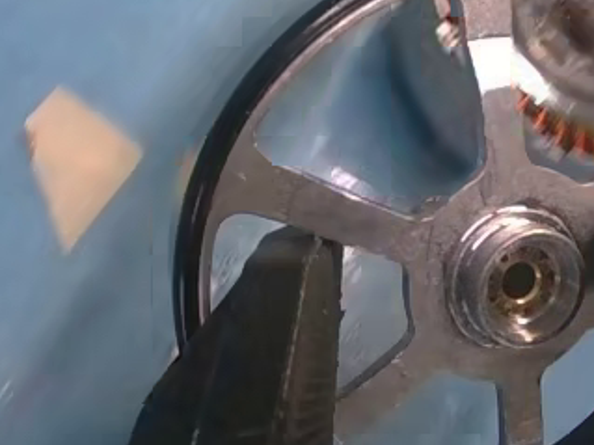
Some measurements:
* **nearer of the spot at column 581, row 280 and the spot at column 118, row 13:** the spot at column 581, row 280
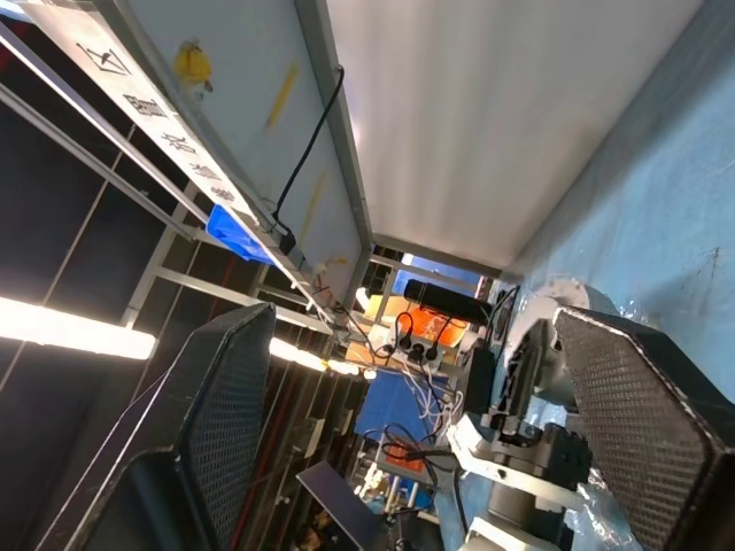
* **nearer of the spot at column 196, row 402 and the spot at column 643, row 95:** the spot at column 196, row 402
